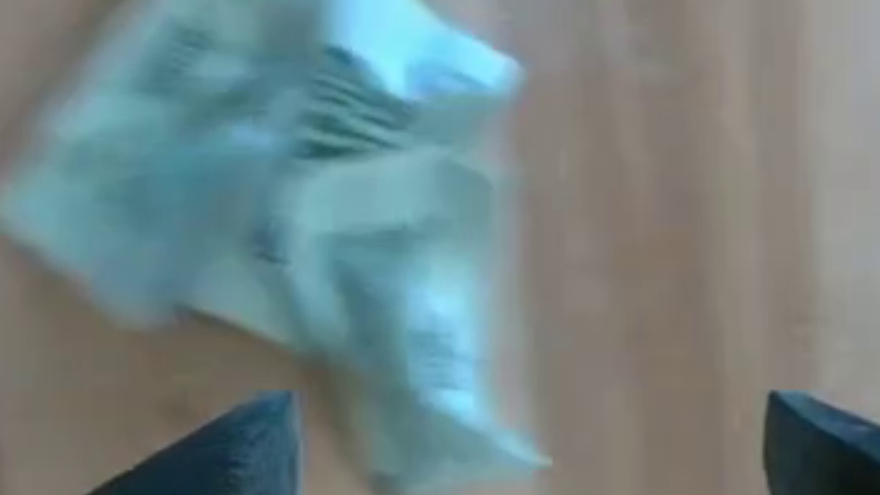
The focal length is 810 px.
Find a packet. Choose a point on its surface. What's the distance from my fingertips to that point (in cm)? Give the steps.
Where the fingertips would meet: at (545, 420), depth ≈ 10.9 cm
Packet: at (138, 188), depth ≈ 12.3 cm
Forward = object depth − fingertip depth = 12.3 − 10.9 = 1.4 cm
Right of the fingertips ≈ -6.0 cm
Down from the fingertips ≈ -3.3 cm
Straight-line distance = √(forward² + right² + down²) = √(1.4² + (-6.0)² + (-3.3)²) = 7.0 cm
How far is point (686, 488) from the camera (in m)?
0.145
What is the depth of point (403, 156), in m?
0.127
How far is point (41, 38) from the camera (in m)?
0.123
